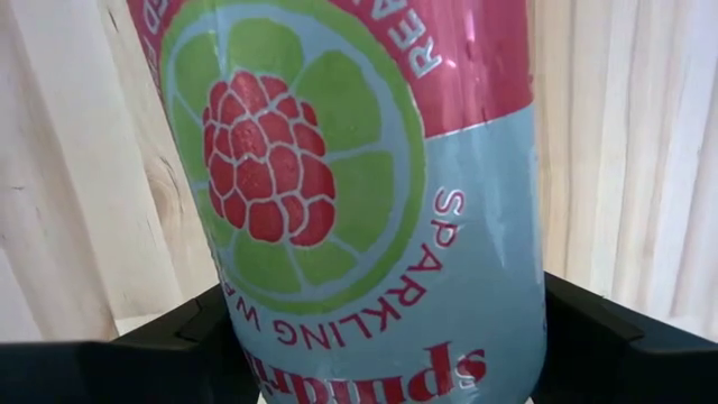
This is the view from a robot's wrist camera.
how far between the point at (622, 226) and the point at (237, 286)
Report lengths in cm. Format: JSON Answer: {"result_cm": 28.5}
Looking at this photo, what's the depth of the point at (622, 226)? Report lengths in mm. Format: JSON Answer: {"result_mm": 256}
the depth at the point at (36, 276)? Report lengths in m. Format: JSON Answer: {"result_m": 0.218}
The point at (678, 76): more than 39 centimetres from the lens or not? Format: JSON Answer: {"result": false}
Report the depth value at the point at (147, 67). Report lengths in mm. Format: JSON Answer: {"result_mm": 194}
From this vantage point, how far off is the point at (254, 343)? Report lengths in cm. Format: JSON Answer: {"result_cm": 6.7}
